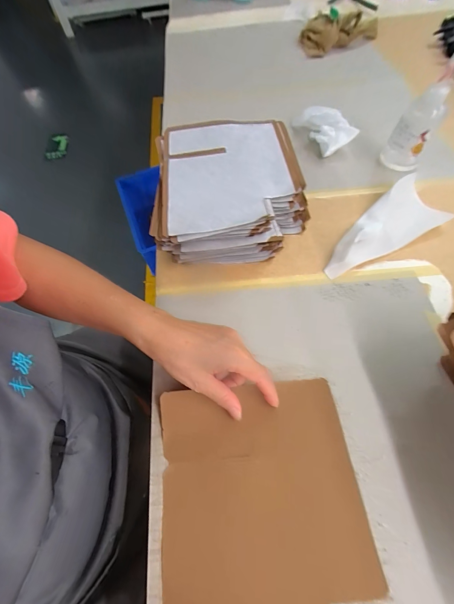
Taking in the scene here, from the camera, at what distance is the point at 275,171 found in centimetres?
43.1

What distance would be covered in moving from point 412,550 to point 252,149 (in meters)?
0.53

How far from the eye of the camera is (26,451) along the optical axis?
0.664 ft

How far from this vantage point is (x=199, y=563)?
0.25 meters

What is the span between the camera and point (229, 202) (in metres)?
0.40

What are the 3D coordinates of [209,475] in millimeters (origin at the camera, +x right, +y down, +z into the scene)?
(-19, 181, 286)

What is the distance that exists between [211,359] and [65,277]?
0.609ft

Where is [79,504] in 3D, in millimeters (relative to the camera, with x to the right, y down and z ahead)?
(-144, 198, 263)

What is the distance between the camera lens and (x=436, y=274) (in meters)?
0.41

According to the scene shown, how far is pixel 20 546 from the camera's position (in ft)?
0.61

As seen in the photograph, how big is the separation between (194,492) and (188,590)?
0.07 metres

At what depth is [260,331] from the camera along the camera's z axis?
0.37 metres

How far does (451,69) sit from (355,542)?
594 millimetres

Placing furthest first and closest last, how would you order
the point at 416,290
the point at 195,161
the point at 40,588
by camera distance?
the point at 195,161, the point at 416,290, the point at 40,588

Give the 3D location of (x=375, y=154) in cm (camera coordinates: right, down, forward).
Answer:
(27.9, -27.8, 55.4)

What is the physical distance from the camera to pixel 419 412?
314 millimetres

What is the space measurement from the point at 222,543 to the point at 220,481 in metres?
0.05

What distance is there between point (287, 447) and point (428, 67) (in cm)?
95.8

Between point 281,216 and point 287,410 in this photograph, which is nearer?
point 287,410

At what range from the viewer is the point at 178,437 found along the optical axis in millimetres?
299

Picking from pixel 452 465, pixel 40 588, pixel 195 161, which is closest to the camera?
pixel 40 588

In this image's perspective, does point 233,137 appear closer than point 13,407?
No
